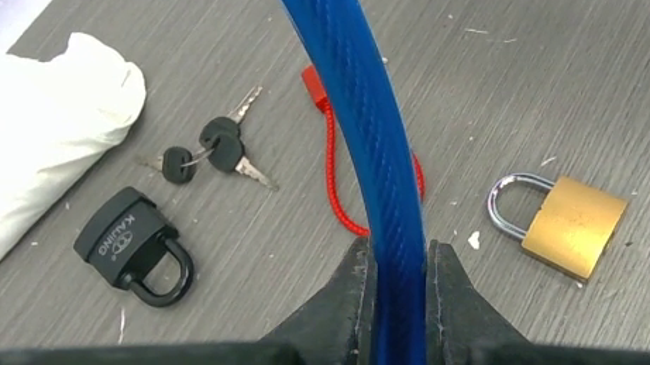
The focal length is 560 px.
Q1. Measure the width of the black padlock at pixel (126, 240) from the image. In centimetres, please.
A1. 5.3 centimeters

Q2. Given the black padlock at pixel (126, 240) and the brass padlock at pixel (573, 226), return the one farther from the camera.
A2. the black padlock

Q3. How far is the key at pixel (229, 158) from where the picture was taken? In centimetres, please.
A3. 38.5 centimeters

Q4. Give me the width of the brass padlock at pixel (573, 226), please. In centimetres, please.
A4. 4.7 centimeters

